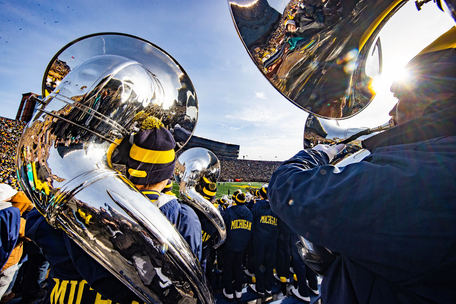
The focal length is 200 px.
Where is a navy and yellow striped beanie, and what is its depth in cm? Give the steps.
Position in the image: (151, 154)
Endpoints: (145, 183), (158, 120)
Size in the image = √((158 − 145)² + (183 − 120)²) = 64 px
Real size ≈ 30.0 cm
Depth = focal length × real size ÷ size in the image = 200 × 30.0 ÷ 64 = 93.8 cm
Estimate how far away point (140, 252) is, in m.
0.556
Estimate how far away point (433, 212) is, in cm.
43.9
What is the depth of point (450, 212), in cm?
43.5
